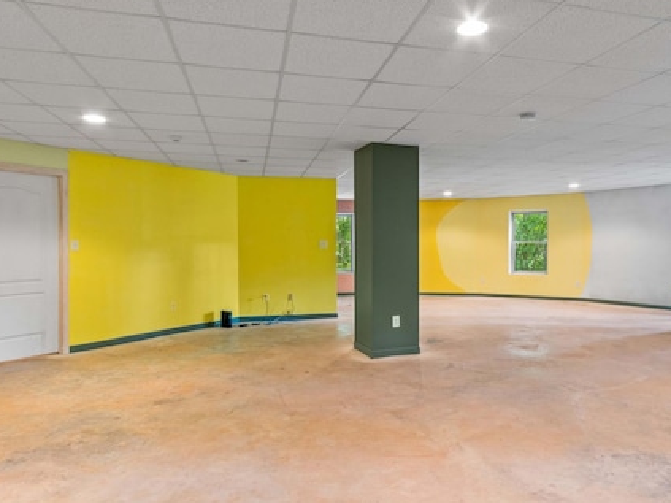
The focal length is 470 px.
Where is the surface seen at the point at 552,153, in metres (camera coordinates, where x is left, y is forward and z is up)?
(-2.80, 5.75, 1.26)

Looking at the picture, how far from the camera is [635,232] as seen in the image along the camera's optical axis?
9.17 m

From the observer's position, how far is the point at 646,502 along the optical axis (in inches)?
89.1

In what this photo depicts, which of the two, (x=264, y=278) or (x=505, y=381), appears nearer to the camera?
(x=505, y=381)

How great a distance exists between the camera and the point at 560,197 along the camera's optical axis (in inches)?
407

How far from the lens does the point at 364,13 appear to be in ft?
7.75

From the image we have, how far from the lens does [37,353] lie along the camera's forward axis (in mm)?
5916

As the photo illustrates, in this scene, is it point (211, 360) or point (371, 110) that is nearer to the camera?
point (371, 110)

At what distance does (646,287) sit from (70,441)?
9.89 metres

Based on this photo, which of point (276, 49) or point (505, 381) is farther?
point (505, 381)

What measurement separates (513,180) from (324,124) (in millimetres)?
4939

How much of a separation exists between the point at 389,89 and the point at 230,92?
121cm

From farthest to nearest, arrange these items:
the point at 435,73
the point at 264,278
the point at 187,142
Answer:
1. the point at 264,278
2. the point at 187,142
3. the point at 435,73

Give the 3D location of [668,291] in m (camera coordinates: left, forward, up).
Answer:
(-6.56, 8.66, -0.78)

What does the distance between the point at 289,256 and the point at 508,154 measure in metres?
4.13

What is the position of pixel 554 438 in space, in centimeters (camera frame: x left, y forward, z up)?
(-147, 306, -125)

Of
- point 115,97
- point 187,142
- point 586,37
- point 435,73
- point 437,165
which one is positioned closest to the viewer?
point 586,37

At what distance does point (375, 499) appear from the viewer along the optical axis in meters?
2.45

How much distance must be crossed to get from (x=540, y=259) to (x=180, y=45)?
32.6 feet

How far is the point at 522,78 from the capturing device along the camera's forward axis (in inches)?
125

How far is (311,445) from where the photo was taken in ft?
10.3

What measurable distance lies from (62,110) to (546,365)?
5.24 meters

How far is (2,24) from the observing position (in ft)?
8.71
